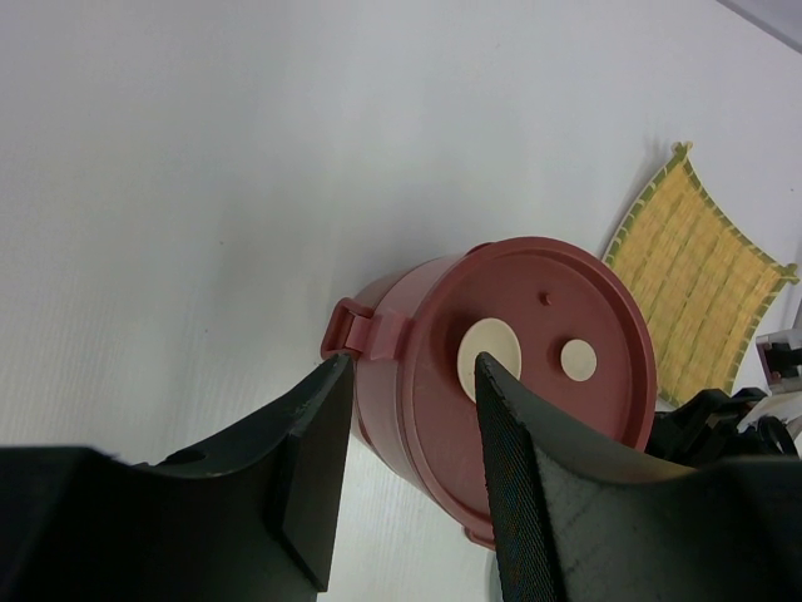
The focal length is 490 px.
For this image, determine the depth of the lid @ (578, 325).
9.9 inches

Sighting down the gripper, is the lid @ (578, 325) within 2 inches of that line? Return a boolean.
false

